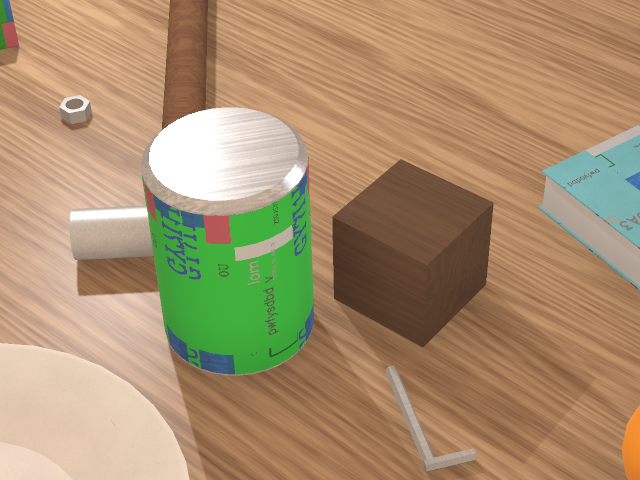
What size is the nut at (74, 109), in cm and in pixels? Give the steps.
Real size: about 1.8 cm
Endpoints: (60, 112), (90, 106)
Size in the image = sqrt((90 - 60)^2 + (112 - 106)^2) = 31 px
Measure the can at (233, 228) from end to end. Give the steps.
Real size: about 12.6 cm
Endpoints: (216, 108), (254, 373)
Size in the image = sqrt((254 - 216)^2 + (373 - 108)^2) = 268 px
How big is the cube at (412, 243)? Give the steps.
Real size: about 7.7 cm
Endpoints: (371, 318), (447, 181)
Size in the image = sqrt((447 - 371)^2 + (318 - 181)^2) = 157 px
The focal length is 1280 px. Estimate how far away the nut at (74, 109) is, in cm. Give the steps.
Depth = focal length * real size / size in the image = 1280 * 1.8 / 31 = 74.3 cm
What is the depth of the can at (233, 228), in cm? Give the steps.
Depth = focal length * real size / size in the image = 1280 * 12.6 / 268 = 60.2 cm
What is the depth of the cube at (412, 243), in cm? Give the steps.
Depth = focal length * real size / size in the image = 1280 * 7.7 / 157 = 62.8 cm
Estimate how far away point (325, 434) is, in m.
0.584
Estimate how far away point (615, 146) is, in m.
0.694
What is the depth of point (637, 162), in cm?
68.3
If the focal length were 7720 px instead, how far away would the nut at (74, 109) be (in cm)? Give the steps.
Depth = focal length * real size / size in the image = 7720 * 1.8 / 31 = 448.3 cm
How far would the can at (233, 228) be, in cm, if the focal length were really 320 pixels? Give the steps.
Depth = focal length * real size / size in the image = 320 * 12.6 / 268 = 15.0 cm
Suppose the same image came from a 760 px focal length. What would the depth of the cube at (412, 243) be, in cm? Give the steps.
Depth = focal length * real size / size in the image = 760 * 7.7 / 157 = 37.3 cm
